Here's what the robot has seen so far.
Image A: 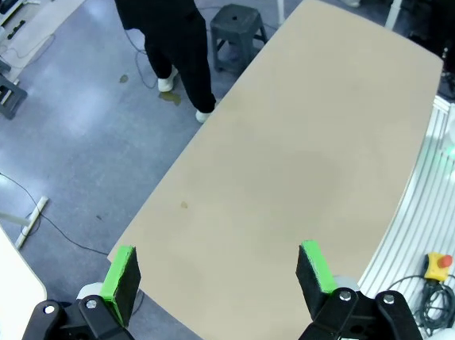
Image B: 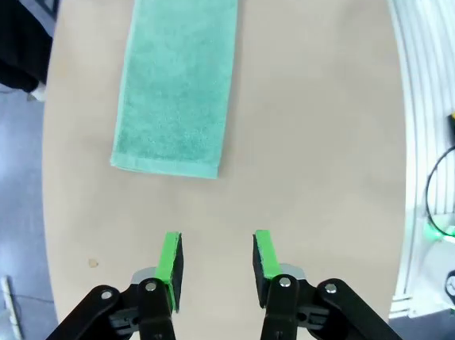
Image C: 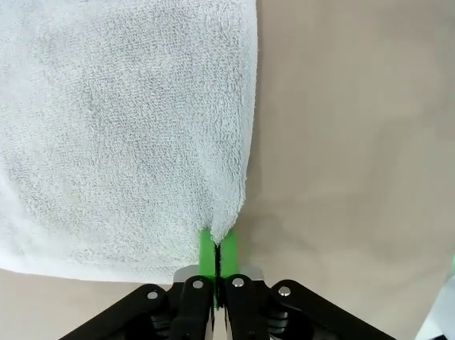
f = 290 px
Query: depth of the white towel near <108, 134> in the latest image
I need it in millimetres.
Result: 141 mm.
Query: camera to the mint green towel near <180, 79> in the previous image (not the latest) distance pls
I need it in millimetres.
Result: 405 mm or so.
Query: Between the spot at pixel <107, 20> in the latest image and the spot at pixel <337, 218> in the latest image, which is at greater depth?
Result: The spot at pixel <337, 218> in the latest image is further.
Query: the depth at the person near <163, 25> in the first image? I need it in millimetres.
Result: Depth: 1084 mm.
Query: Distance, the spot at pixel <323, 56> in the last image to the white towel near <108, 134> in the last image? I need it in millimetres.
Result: It comes to 115 mm.
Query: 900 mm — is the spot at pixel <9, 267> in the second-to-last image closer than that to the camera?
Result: no
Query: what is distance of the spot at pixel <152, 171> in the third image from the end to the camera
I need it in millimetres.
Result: I'd say 1831 mm.
